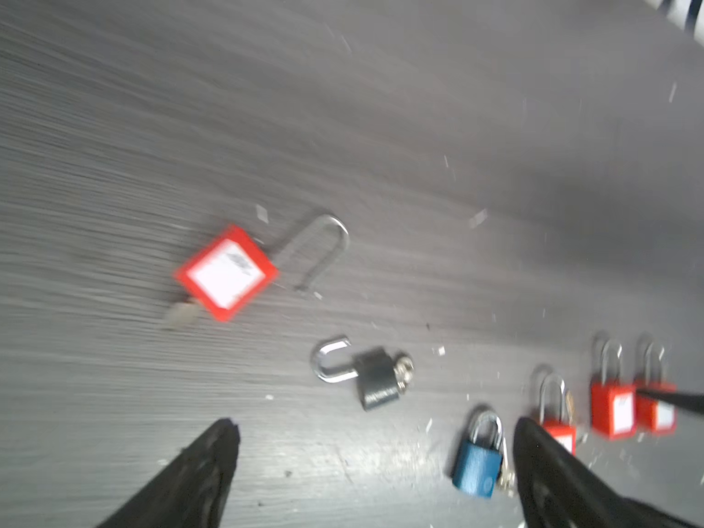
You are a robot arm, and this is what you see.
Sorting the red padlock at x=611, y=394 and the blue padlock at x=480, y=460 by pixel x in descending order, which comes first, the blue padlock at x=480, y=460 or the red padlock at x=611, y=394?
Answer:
The red padlock
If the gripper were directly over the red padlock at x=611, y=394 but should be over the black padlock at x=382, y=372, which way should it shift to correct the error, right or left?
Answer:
Left
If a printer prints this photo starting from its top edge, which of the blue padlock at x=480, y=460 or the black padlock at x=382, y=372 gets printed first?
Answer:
The black padlock
